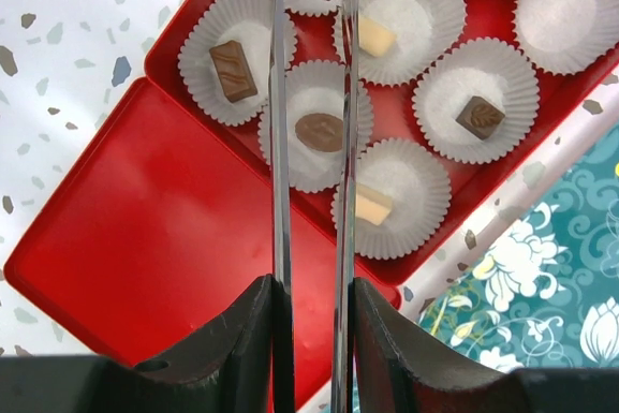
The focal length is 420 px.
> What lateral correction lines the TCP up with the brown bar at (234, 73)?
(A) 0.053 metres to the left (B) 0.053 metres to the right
(A) 0.053 metres to the left
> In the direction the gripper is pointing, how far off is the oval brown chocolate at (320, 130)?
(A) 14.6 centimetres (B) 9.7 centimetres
(A) 14.6 centimetres
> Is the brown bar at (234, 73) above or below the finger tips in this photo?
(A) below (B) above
(B) above
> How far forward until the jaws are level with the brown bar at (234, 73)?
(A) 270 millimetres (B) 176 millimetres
(B) 176 millimetres
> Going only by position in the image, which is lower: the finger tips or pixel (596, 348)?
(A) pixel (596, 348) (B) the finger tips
(A) pixel (596, 348)
